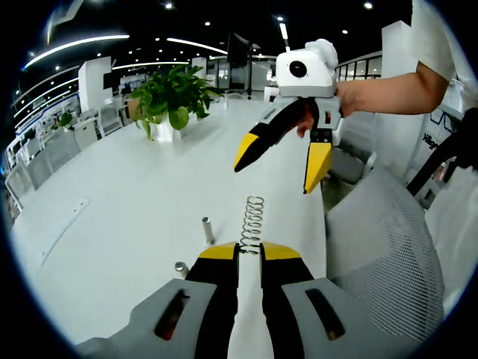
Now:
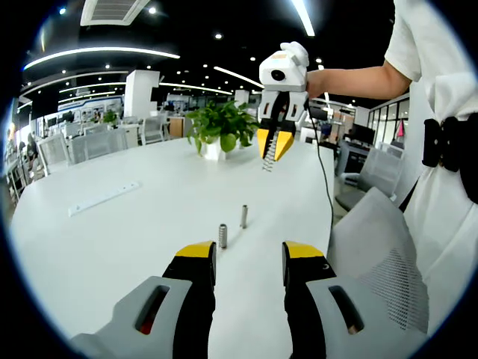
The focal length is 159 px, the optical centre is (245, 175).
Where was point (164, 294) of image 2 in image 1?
on the gripper
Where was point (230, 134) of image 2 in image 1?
[181, 108]
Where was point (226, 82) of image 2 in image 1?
[181, 52]
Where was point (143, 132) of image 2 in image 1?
[101, 124]
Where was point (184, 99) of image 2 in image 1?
[141, 77]
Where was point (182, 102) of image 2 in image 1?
[139, 81]
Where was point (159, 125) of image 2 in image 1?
[115, 111]
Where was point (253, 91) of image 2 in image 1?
[211, 57]
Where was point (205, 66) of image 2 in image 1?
[157, 39]
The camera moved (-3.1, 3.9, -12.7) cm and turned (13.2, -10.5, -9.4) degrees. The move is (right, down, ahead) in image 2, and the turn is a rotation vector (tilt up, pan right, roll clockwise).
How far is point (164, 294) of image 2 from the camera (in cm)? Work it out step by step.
In image 1: it moves with the camera, so can't triangulate
Estimated depth ≈ 5.4 cm
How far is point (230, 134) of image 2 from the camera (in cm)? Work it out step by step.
In image 1: (181, 108)
Lens distortion: too large to triangulate
Estimated depth ≈ 68.6 cm
